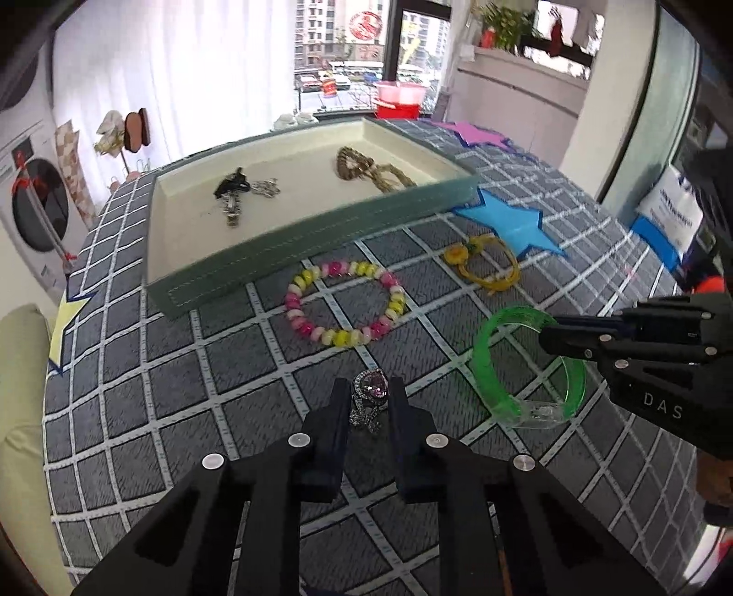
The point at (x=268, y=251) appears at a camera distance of 16.7 cm.
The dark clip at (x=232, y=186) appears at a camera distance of 23.3 cm.
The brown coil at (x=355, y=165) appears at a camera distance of 26.4 cm.
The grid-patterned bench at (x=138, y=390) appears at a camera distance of 12.4 cm.
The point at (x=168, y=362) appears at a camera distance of 13.8 cm.
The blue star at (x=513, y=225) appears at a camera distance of 24.7 cm.
